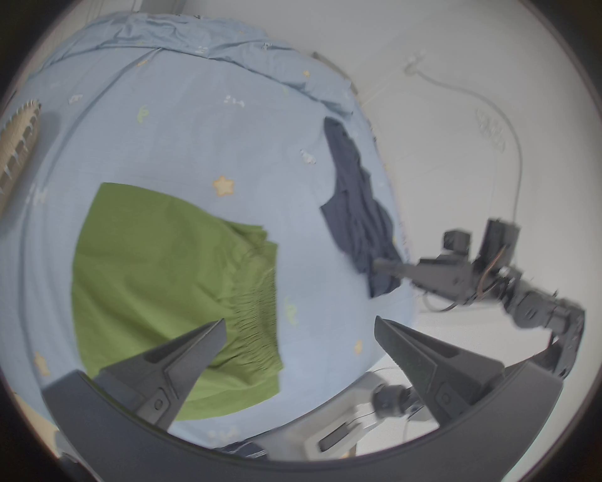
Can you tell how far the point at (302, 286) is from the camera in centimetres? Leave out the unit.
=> 29.2
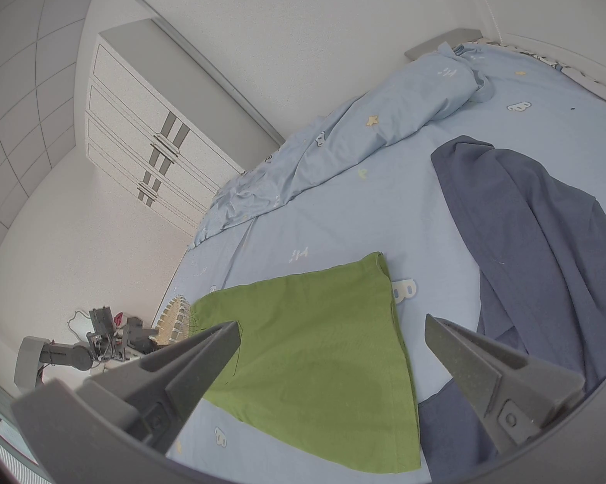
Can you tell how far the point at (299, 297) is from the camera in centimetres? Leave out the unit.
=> 31.9
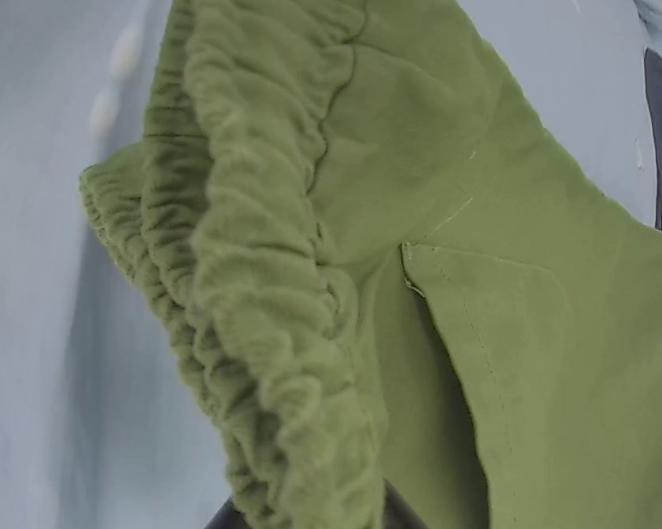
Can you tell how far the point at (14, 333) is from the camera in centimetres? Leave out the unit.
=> 8.6
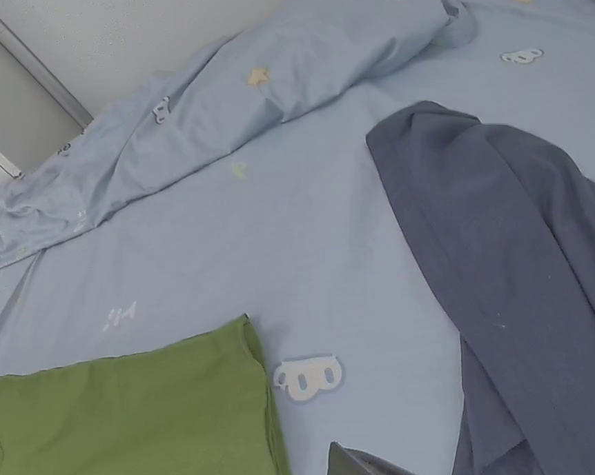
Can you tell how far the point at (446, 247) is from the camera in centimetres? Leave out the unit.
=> 26.4
